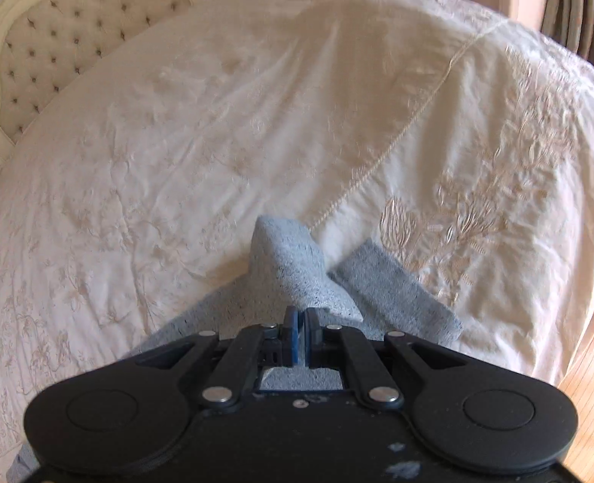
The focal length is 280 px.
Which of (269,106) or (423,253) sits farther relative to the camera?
(269,106)

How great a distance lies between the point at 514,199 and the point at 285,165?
28.6 centimetres

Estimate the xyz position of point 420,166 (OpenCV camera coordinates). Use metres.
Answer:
(0.135, -0.082, 0.280)

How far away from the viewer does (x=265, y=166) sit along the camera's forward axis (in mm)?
383

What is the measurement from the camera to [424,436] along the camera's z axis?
4.0cm

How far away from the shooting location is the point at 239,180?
383 mm

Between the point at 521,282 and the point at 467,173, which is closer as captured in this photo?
the point at 521,282

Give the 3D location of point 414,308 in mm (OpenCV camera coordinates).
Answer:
(107, 61, 237)

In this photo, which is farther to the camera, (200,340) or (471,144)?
(471,144)

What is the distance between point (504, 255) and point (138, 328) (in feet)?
1.36

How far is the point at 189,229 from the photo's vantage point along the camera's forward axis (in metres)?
0.36

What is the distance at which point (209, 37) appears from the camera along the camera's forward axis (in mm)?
780

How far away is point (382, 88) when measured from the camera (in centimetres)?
33.2

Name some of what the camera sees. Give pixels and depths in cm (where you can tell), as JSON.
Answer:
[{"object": "tufted headboard", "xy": [47, 43]}, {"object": "cream embroidered bedspread", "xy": [218, 146], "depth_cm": 43.0}, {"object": "wooden floor", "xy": [576, 378]}, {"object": "pants", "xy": [291, 268], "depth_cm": 18.3}]

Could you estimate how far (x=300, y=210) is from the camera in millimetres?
330

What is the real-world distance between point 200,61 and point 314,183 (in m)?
0.63

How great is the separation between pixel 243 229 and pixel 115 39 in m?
1.68

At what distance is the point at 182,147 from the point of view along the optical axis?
1.501 feet
